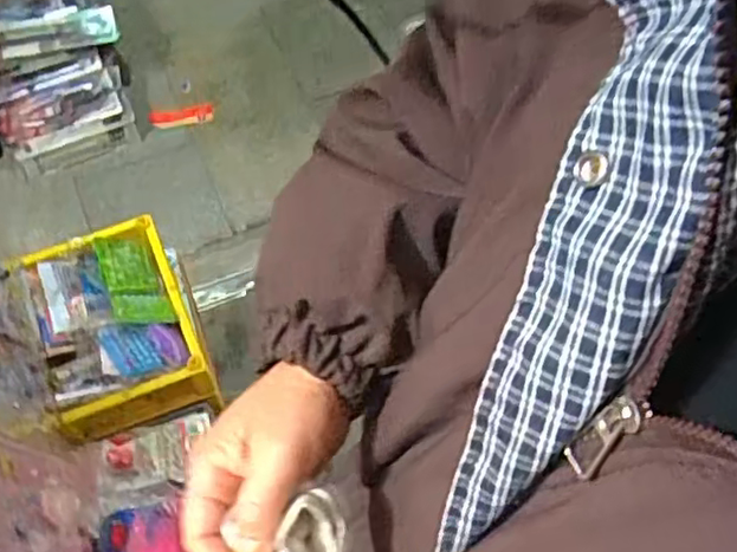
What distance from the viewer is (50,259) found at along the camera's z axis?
110.4 cm

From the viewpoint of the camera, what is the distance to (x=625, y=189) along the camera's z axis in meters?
0.22

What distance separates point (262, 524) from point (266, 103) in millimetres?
1732

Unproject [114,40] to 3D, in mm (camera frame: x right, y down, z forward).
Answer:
(-571, -526, 1716)

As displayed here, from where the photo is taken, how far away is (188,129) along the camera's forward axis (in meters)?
1.81

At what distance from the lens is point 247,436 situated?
35.6 centimetres

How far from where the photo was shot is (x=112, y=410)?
1.03 metres

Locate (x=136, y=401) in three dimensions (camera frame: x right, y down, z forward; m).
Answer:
(-0.326, 0.176, 1.042)

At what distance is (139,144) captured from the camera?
177.3 centimetres

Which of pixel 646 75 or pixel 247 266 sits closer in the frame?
pixel 646 75

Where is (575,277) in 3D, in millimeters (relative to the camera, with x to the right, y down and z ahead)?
(60, 1, 225)

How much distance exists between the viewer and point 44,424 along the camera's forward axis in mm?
953

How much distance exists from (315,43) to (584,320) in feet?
6.19

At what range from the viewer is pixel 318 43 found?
78.63 inches

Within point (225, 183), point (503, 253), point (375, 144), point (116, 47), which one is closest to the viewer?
point (503, 253)

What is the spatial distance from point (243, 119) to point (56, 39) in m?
0.47

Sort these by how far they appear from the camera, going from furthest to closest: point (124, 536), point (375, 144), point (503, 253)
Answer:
point (124, 536), point (375, 144), point (503, 253)

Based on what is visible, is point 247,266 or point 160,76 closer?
point 247,266

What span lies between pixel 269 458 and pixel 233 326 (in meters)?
1.19

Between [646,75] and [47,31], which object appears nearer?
[646,75]

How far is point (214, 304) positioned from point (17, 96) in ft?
2.17

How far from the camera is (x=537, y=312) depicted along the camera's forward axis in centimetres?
23.8

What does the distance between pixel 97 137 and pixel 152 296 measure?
2.535 feet
